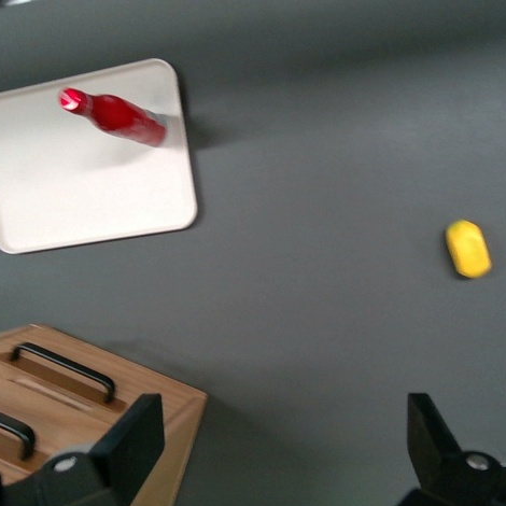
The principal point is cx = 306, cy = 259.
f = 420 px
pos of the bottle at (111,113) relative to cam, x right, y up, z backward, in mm -247, 184, -521
